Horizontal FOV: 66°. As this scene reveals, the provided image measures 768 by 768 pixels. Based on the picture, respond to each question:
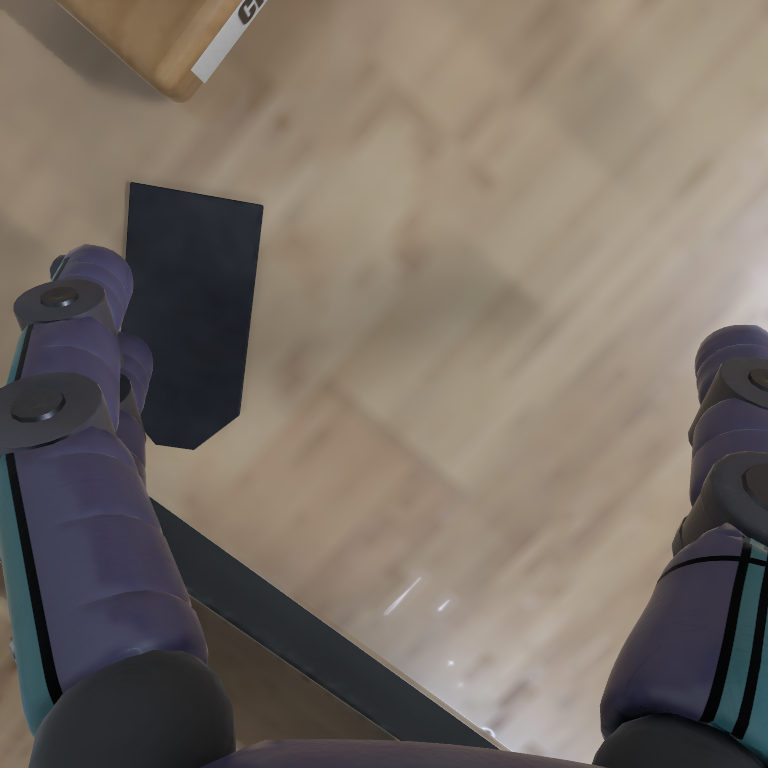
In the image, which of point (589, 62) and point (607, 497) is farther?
point (607, 497)

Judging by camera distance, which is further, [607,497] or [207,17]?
[607,497]

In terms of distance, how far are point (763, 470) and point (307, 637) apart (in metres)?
0.173

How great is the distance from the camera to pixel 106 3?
90 mm

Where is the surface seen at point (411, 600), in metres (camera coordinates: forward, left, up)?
(0.138, -0.006, -0.051)

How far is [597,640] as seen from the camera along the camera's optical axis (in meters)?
0.143

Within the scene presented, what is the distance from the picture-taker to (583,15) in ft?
0.357

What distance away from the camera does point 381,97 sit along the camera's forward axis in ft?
0.364

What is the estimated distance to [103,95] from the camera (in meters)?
0.109

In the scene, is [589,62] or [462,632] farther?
[462,632]

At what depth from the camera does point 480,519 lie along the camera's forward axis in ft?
0.438

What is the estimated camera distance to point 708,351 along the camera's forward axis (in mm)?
90

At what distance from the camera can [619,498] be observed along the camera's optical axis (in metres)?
0.134

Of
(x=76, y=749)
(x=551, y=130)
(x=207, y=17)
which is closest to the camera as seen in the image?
(x=76, y=749)

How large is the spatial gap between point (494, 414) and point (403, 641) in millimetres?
60

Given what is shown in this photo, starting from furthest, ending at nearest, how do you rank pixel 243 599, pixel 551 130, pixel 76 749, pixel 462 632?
pixel 243 599, pixel 462 632, pixel 551 130, pixel 76 749

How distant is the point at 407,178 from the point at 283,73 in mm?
30

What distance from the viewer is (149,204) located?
4.42 inches

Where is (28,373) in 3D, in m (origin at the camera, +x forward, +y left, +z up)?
(0.062, 0.038, 0.001)

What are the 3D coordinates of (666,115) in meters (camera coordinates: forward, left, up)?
(0.114, -0.055, 0.052)

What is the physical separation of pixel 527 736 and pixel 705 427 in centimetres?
11.1

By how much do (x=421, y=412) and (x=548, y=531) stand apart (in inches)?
1.63

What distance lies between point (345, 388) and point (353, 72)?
6.1 cm
